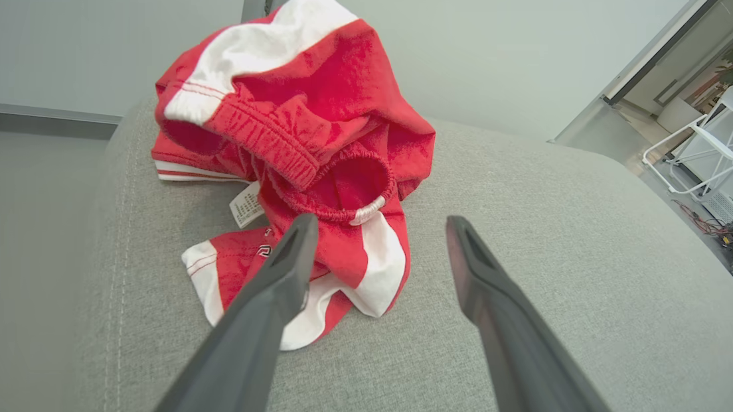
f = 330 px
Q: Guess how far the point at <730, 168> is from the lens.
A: 2139 millimetres
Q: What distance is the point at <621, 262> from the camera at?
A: 441 millimetres
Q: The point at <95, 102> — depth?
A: 566 millimetres
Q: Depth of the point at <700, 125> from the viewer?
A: 2327 millimetres
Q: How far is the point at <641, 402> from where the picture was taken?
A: 293 millimetres
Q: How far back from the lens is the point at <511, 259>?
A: 339 millimetres
